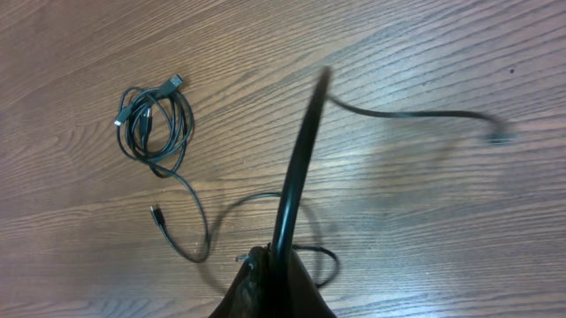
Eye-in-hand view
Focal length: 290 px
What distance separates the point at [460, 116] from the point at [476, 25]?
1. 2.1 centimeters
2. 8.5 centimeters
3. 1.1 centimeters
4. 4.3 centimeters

2.

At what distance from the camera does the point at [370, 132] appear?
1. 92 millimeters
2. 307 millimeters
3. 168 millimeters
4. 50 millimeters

2.

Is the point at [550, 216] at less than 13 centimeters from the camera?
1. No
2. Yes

1.

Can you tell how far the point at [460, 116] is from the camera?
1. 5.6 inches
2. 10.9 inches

2.

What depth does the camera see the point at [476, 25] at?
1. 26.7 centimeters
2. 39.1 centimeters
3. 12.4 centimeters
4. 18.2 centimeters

1.

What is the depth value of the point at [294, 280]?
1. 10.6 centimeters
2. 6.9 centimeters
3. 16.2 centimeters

2.

